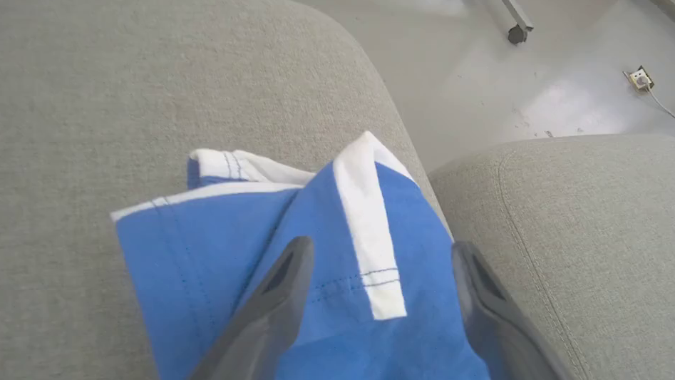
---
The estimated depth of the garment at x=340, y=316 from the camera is 11.2 cm.
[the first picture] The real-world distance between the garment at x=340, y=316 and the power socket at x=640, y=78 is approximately 172.6 cm.
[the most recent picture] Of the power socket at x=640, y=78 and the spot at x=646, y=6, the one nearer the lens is the power socket at x=640, y=78.
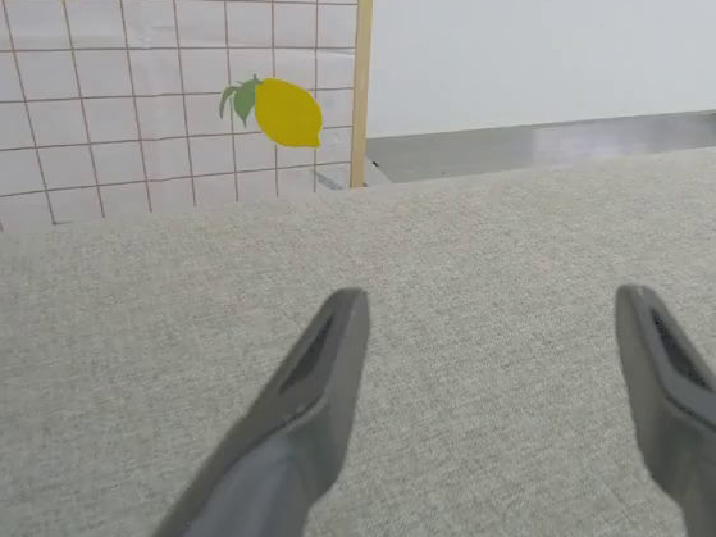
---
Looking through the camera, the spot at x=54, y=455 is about 15.9 cm away.
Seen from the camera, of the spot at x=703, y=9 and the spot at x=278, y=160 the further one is the spot at x=703, y=9.
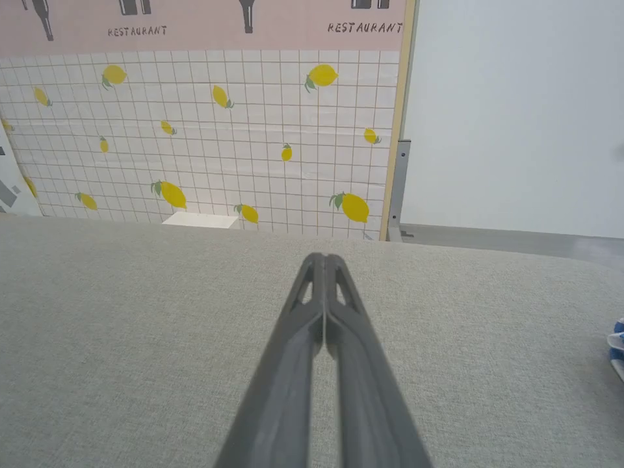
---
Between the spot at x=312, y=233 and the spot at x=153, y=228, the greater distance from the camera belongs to the spot at x=312, y=233.
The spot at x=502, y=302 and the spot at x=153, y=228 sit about 47.6 cm from each other.
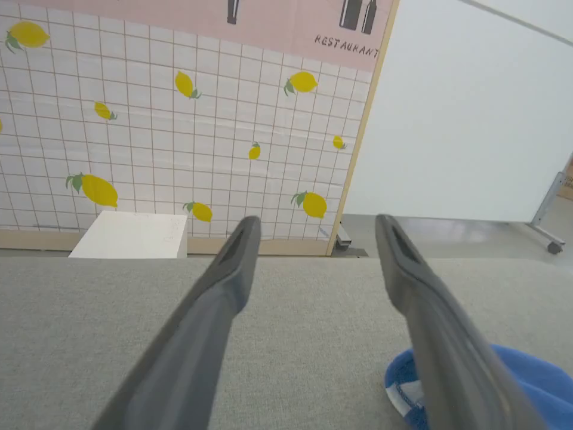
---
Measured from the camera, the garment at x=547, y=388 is 19.8 cm away.
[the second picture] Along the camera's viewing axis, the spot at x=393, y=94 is 98.8 cm out.
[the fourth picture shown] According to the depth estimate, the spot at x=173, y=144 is 75.0 cm from the camera.
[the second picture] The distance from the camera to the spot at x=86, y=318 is 20.5 cm.
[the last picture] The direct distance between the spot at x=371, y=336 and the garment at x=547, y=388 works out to 14.6 cm.
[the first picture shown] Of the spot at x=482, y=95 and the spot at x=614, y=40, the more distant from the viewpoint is the spot at x=614, y=40.
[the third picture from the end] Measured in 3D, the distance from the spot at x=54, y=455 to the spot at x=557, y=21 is 105.2 cm.
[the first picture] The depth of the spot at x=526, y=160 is 33.7 cm.
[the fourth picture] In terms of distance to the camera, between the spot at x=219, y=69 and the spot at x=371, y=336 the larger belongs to the spot at x=219, y=69.
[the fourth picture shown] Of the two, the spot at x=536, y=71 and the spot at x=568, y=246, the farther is the spot at x=568, y=246.
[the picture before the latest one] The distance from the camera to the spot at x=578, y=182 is 95.6 cm.
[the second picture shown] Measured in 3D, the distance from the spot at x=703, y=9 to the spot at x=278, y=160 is 90.1 cm.
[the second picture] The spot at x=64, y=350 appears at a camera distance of 19.2 cm.
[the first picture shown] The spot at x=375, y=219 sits 12.6 cm from the camera.
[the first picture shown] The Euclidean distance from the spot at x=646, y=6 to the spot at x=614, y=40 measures 73.9 cm.
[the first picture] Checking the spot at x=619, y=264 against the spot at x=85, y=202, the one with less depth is the spot at x=85, y=202.
